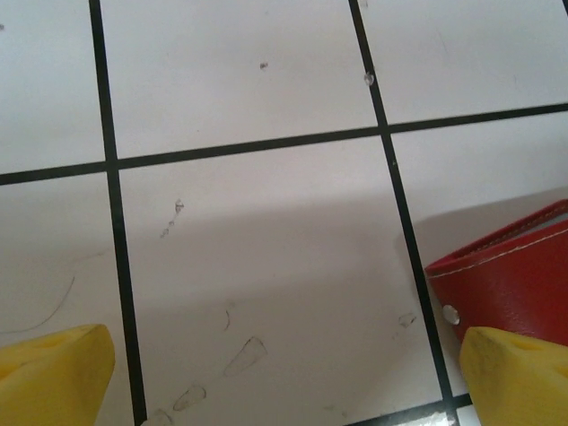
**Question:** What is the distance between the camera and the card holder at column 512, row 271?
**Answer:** The range from the camera to the card holder at column 512, row 271 is 10.5 centimetres.

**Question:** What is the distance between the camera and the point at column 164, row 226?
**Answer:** The range from the camera to the point at column 164, row 226 is 11.9 centimetres.

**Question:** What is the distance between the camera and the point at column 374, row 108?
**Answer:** The range from the camera to the point at column 374, row 108 is 13.7 centimetres.

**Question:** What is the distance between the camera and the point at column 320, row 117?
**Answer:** The range from the camera to the point at column 320, row 117 is 13.3 centimetres.

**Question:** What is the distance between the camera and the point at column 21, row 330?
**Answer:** The range from the camera to the point at column 21, row 330 is 10.8 centimetres.

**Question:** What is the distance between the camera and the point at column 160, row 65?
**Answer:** The range from the camera to the point at column 160, row 65 is 12.9 centimetres.

